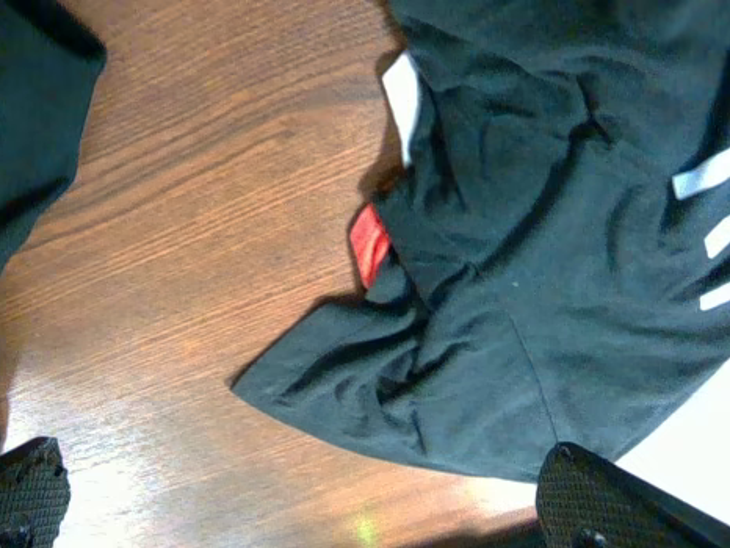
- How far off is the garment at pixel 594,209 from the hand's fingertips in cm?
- 19.6 cm
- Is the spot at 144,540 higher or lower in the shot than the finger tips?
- lower
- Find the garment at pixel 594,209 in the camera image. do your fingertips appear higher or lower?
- lower
